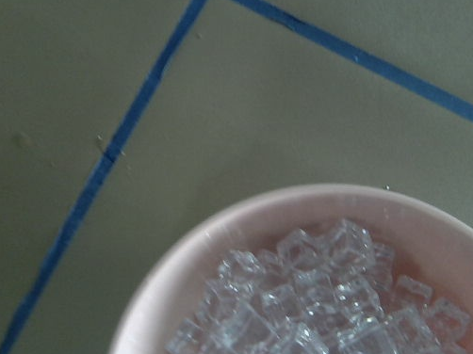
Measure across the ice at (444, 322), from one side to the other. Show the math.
Real size ≈ 1.8 cm
Edge pixels: (434, 332), (459, 308)
Size in pixels = √((459 - 434)² + (332 - 308)²) = 35 px
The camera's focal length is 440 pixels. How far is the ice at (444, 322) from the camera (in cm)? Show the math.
Depth = focal length · real size / size in pixels = 440 · 1.8 / 35 = 22.6 cm
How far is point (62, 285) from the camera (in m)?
0.294
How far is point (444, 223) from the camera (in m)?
0.197
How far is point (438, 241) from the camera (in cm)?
21.1
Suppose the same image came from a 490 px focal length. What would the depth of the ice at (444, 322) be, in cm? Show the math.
Depth = focal length · real size / size in pixels = 490 · 1.8 / 35 = 25.2 cm
